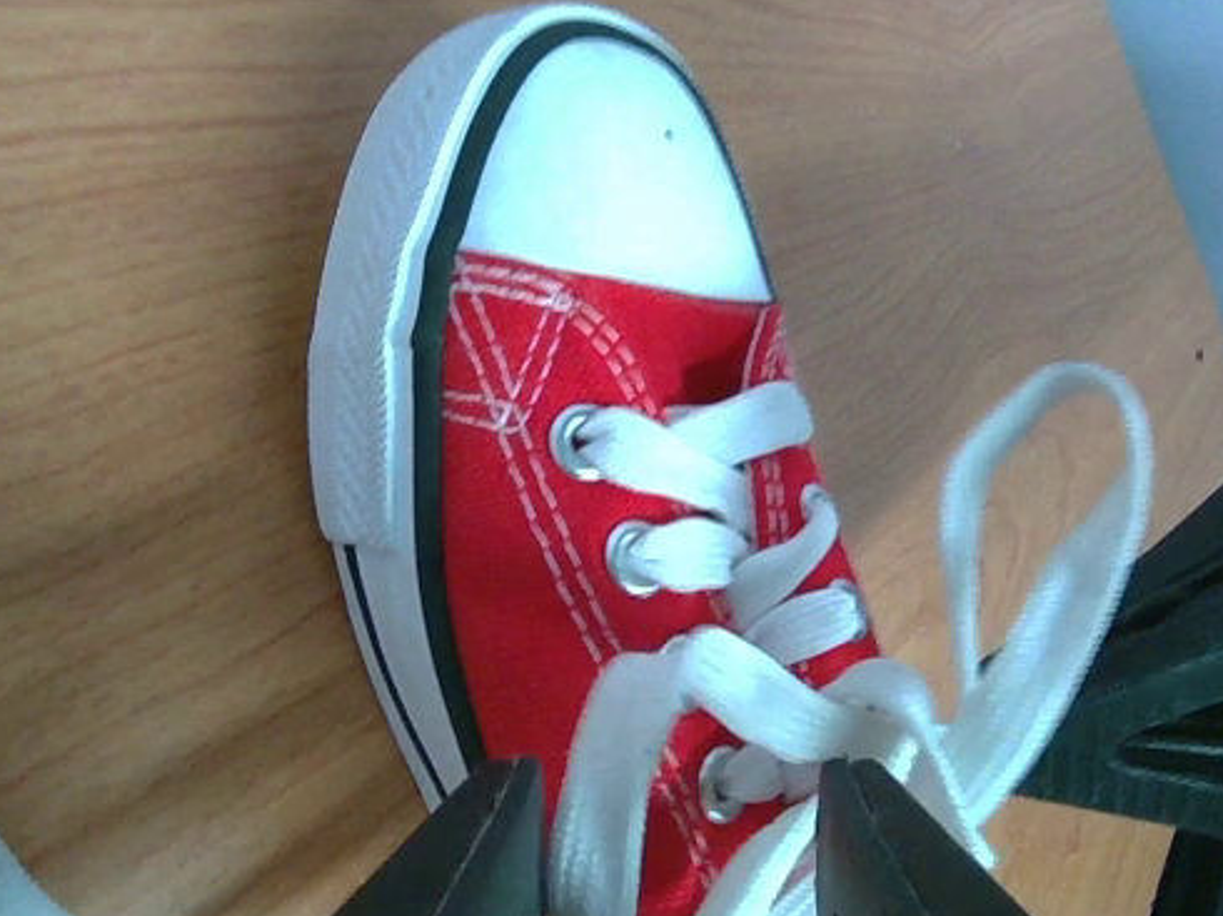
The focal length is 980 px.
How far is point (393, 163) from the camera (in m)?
0.132
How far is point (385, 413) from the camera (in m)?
0.124
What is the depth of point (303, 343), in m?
0.149
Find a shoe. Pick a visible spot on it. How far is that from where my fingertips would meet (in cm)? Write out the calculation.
Where the fingertips would meet: pixel (684, 821), depth ~ 9.5 cm
Shoe: pixel (577, 512), depth ~ 12.3 cm
Ahead = object depth - fingertip depth = 12.3 - 9.5 = 2.8 cm
Right of the fingertips ~ -1.3 cm
Down from the fingertips ~ -2.9 cm
Distance = sqrt(ahead**2 + right**2 + down**2) = sqrt(2.8**2 + (-1.3)**2 + (-2.9)**2) = 4.2 cm
